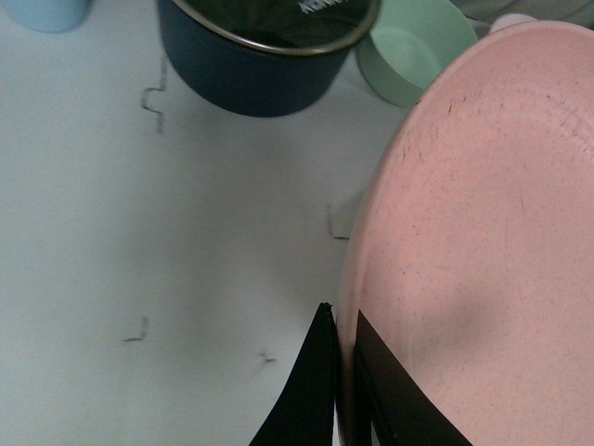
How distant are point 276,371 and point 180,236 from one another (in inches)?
4.41

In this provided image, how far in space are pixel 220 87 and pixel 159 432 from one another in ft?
0.759

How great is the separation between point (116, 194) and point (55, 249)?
5.1cm

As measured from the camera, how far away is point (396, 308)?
118 mm

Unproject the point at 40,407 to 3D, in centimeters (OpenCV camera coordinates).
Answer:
(-14.3, 10.0, 20.5)

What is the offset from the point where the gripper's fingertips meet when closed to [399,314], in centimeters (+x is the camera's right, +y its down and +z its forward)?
(2.4, 0.6, 1.7)

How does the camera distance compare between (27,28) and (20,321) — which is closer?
(20,321)

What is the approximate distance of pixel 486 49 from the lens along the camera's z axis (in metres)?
0.123

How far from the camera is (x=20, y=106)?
9.88 inches

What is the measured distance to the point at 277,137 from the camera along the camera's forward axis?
303 mm

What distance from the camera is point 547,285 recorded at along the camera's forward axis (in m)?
0.151

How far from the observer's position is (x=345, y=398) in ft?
0.262

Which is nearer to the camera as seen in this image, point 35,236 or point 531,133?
point 531,133

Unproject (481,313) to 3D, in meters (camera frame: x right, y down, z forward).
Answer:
(0.067, 0.031, 0.134)

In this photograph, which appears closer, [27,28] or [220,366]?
[220,366]

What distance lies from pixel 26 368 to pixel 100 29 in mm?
246

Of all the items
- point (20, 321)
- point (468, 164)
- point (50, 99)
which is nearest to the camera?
point (468, 164)

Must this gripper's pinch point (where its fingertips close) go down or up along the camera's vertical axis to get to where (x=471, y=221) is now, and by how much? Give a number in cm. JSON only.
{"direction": "up", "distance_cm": 2.4}

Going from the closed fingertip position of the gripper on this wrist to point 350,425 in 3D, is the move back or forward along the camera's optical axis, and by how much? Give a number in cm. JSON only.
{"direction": "back", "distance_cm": 2.3}

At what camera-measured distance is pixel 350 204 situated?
302mm

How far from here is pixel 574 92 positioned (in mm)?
162

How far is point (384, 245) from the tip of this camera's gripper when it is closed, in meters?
0.030

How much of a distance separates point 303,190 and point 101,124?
0.155m

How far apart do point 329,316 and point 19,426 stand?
21.2cm

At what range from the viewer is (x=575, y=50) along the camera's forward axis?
0.148 m

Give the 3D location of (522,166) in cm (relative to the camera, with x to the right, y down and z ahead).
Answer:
(9.6, -2.6, 15.5)

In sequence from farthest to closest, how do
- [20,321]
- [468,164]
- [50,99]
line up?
[50,99], [20,321], [468,164]
